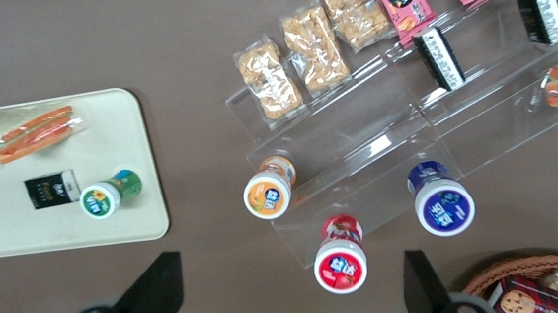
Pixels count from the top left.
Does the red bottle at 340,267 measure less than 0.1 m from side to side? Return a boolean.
true
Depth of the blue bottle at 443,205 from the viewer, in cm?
The depth is 37.1 cm.
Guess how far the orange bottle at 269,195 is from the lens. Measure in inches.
Looks like 17.5 in.
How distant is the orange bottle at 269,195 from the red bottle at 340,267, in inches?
My estimate is 4.5 in.
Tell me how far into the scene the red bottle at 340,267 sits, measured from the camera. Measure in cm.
Estimated at 39.3 cm.
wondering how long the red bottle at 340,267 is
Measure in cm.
Approximately 9.0 cm.
